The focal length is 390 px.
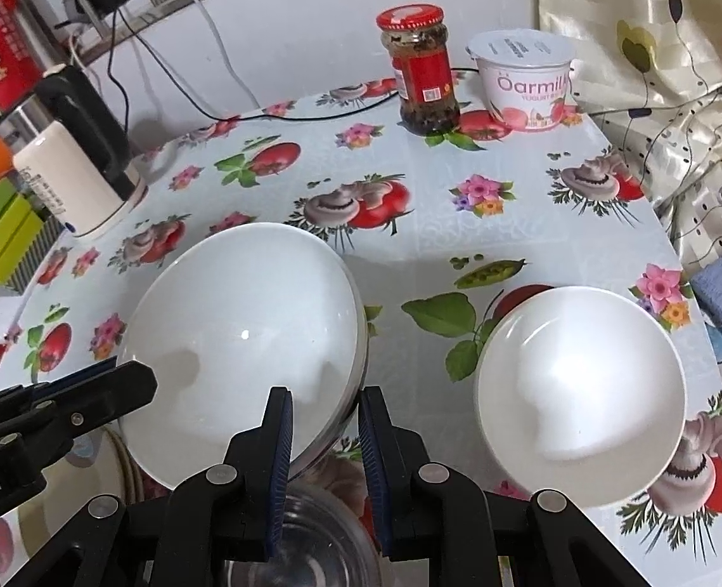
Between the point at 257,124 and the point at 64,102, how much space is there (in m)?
0.277

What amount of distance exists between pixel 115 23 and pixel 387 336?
2.411 ft

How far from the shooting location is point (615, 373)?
0.608 feet

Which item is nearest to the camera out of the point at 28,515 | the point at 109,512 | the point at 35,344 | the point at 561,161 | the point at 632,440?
the point at 109,512

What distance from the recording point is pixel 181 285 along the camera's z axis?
0.548ft

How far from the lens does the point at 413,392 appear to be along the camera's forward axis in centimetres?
23.6

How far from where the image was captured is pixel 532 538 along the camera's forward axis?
63mm

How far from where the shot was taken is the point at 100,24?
480mm

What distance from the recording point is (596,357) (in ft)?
0.622

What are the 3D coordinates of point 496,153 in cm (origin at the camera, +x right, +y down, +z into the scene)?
(13.5, -13.6, 35.1)

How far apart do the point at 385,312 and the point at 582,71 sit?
1.516ft

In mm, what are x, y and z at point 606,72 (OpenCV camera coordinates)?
(345, -298, 392)

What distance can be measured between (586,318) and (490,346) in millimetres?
59

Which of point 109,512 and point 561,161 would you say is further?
point 561,161

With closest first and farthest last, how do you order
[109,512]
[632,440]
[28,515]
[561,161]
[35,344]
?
1. [109,512]
2. [632,440]
3. [28,515]
4. [561,161]
5. [35,344]

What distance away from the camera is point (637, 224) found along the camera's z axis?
0.259 meters

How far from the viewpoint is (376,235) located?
1.054ft

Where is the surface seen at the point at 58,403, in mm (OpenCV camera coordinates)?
(-107, 40, 104)

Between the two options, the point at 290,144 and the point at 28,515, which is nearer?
the point at 28,515

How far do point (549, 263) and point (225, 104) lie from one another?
0.632 m

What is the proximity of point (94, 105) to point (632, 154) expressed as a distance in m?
0.674

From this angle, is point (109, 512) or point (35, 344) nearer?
point (109, 512)

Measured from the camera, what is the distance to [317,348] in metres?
0.159
